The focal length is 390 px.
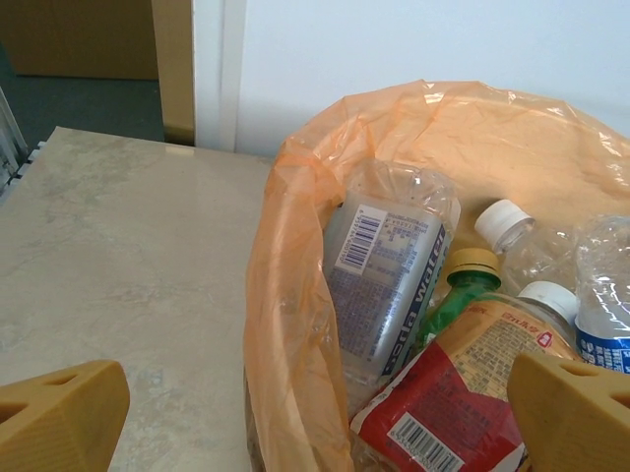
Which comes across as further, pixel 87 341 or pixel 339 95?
pixel 339 95

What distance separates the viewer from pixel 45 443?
6.8cm

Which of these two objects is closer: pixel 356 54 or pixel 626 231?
pixel 626 231

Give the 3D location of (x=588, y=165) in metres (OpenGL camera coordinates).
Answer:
(0.165, 0.041, -0.226)

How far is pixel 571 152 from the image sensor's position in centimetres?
22.5

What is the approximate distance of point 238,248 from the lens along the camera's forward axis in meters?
0.482

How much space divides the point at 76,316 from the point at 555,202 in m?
0.435

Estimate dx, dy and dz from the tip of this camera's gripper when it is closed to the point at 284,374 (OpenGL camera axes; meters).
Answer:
(-0.007, 0.000, -0.001)

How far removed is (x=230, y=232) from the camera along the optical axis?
0.494 metres

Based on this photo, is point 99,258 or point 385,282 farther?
point 99,258

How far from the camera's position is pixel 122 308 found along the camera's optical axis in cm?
40.2

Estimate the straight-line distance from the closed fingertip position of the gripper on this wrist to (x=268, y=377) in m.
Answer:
0.012

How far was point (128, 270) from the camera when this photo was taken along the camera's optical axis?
431 mm

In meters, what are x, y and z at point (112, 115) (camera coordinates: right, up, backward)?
(-0.918, 0.547, -1.761)

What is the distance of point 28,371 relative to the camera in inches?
13.65

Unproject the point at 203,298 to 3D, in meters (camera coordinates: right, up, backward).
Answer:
(-0.121, -0.073, -0.429)

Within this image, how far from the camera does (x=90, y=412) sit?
0.080 m

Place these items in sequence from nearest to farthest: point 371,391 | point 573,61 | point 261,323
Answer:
point 261,323, point 371,391, point 573,61

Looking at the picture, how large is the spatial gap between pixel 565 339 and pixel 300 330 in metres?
0.124

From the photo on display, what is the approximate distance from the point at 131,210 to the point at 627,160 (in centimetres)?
48.8

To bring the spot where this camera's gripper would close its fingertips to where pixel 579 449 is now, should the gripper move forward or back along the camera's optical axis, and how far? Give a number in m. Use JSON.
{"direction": "back", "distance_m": 0.024}

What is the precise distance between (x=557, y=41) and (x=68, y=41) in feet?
6.630

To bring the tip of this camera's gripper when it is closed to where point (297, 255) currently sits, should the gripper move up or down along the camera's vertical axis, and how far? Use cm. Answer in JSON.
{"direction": "up", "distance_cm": 2.8}

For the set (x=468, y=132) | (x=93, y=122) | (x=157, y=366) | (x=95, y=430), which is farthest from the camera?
(x=93, y=122)

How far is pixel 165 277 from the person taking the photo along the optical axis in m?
0.435

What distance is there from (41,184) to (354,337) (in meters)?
0.489

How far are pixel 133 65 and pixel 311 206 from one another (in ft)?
6.956
